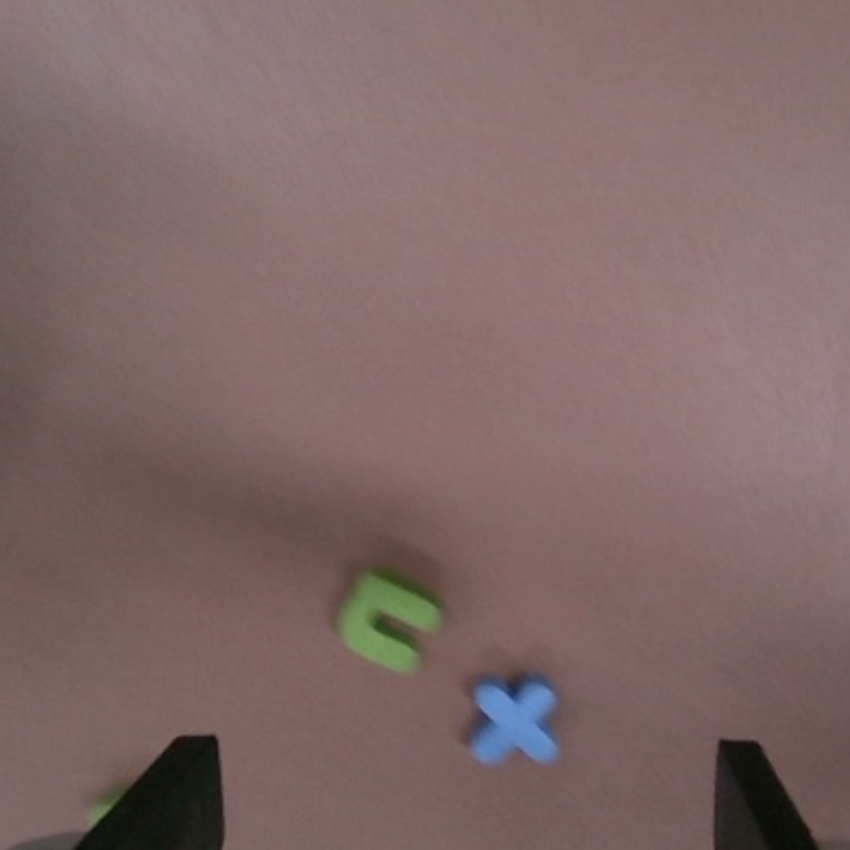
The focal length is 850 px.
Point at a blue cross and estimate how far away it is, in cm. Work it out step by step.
Pixel: (519, 722)
Opposite edges: (514, 683), (514, 753)
Size in pixels = 753 - 683 = 70 px
Physical size: about 2.0 cm
Distance from the camera = focal length * physical size / size in pixels = 850 * 2.0 / 70 = 24.3 cm
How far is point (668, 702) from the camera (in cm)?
25.6
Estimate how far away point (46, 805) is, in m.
0.25
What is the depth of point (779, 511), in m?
0.25
